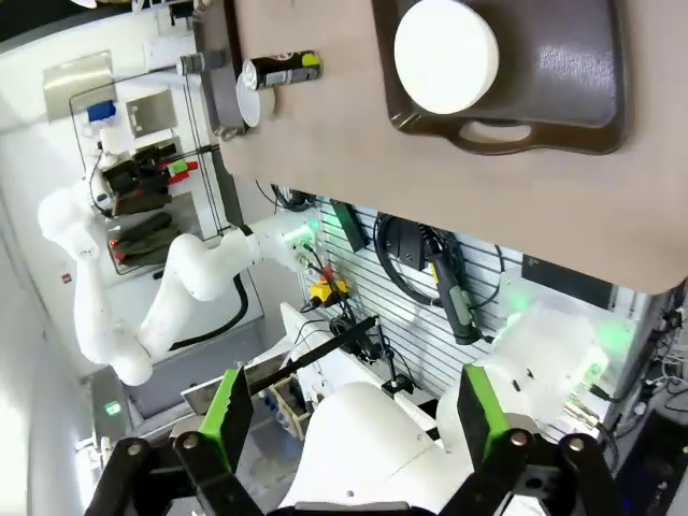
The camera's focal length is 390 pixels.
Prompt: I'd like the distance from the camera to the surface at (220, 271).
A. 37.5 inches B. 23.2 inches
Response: A. 37.5 inches

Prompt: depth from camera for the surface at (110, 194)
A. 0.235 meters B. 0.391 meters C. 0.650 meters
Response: C. 0.650 meters

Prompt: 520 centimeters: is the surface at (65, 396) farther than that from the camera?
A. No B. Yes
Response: A. No

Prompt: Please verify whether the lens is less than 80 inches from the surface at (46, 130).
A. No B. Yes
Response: A. No

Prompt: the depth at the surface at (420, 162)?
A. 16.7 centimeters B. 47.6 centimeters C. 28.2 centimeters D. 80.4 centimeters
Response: B. 47.6 centimeters

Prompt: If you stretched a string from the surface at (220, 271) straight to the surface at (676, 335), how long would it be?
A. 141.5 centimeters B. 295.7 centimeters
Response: A. 141.5 centimeters

